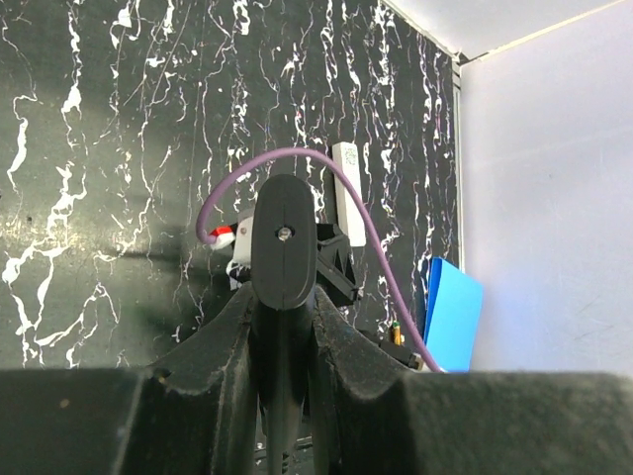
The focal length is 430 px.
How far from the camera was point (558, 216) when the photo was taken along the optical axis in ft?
2.669

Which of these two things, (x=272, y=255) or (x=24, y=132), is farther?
(x=24, y=132)

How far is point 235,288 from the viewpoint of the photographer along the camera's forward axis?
1.584ft

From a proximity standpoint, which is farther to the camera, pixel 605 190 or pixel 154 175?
pixel 605 190

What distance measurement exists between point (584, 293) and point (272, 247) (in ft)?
2.711

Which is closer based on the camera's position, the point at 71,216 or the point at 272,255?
the point at 272,255

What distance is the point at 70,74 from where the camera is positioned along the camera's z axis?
38.0cm

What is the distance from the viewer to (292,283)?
3.62 inches

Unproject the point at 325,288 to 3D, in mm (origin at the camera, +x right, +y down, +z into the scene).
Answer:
(9, 51, 428)

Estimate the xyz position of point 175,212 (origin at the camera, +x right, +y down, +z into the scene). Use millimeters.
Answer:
(-148, -26, 440)

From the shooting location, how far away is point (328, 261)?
0.449 meters

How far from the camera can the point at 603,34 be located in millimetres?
805

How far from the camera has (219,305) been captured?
1.532 ft

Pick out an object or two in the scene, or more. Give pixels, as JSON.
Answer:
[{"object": "remote", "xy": [349, 198]}]

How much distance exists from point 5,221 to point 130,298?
0.124 m

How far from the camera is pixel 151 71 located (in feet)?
1.435

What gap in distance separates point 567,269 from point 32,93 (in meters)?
0.841

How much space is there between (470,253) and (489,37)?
45.4 cm
